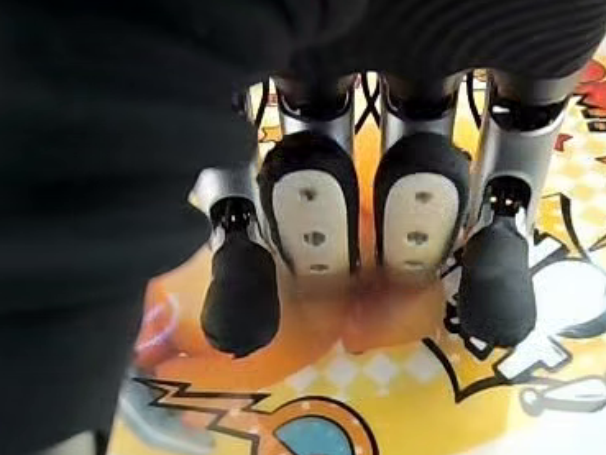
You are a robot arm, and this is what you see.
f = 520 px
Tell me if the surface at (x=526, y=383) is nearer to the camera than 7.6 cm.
No.
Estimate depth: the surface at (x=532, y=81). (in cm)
It's about 9.1 cm away.
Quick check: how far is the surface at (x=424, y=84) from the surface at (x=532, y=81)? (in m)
Straight line: 0.022 m.
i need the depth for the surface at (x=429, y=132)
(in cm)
Somewhere near 11.7 cm.
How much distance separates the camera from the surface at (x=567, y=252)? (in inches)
Maybe 5.8 in.
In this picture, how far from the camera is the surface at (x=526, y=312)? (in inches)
Depth: 4.3 in.
